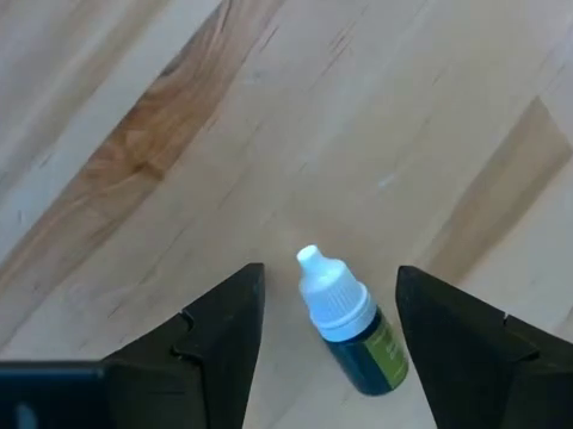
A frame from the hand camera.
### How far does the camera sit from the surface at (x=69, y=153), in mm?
85 millimeters

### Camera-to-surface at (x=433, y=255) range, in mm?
122 millimeters

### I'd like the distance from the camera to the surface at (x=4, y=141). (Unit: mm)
81 millimeters

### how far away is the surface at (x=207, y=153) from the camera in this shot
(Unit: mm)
94 millimeters

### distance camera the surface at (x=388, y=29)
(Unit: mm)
101 millimeters

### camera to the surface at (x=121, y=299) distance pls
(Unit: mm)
95 millimeters

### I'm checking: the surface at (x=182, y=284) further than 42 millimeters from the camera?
Yes

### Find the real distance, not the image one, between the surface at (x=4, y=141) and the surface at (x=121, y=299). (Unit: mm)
42 millimeters

